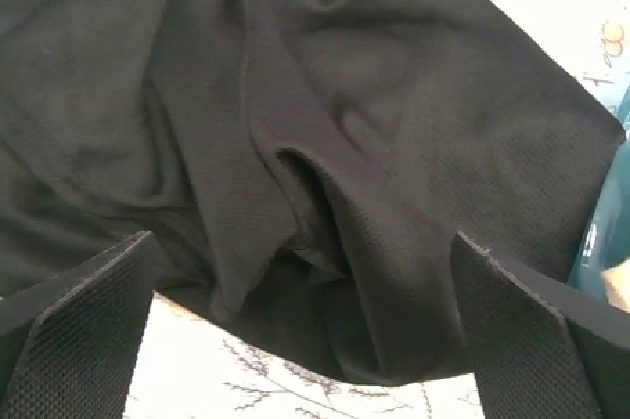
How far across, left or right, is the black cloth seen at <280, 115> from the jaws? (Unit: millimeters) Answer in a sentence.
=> I'd say 9 millimeters to the left.
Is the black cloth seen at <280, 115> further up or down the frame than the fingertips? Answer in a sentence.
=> The black cloth seen at <280, 115> is further up in the frame.
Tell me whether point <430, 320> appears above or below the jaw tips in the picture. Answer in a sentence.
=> Point <430, 320> appears below the jaw tips in the picture.
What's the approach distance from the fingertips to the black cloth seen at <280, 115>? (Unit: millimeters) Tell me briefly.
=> 62 millimeters more.
